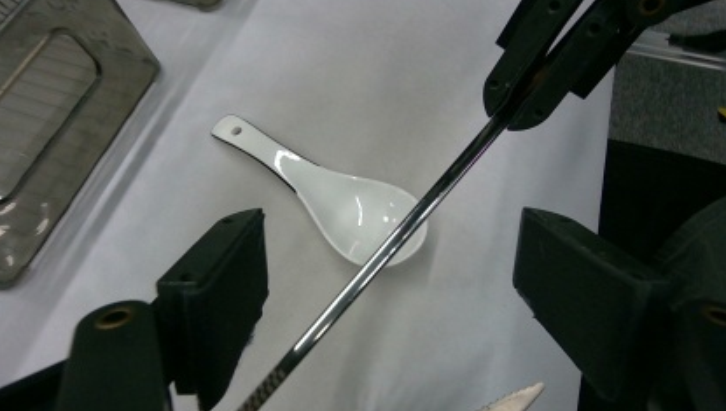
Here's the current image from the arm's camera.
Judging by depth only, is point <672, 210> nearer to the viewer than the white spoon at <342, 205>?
nope
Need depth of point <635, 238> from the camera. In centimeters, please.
about 25.1cm
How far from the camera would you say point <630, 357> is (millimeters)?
about 65mm
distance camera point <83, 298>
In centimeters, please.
about 18.3cm
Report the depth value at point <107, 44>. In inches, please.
about 7.6in
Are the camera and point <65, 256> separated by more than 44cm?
nope
